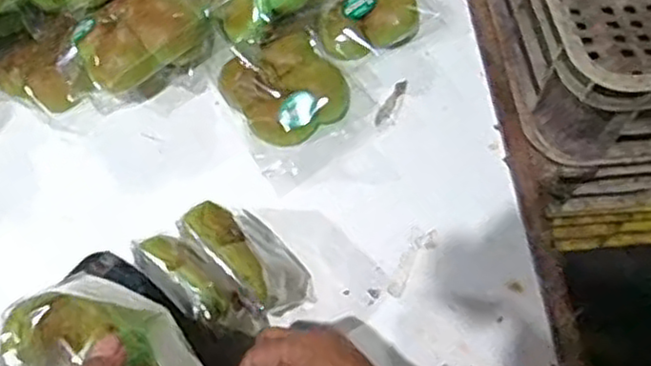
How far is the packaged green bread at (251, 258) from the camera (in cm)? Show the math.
Edge pixels: (197, 204), (302, 304)
Physical span ≈ 12.2 cm
Span in the image = √((302 - 197)² + (304 - 204)²) = 145 px
Focal length ≈ 710 px
Distance = focal length · physical span / span in the image = 710 · 12.2 / 145 = 59.7 cm
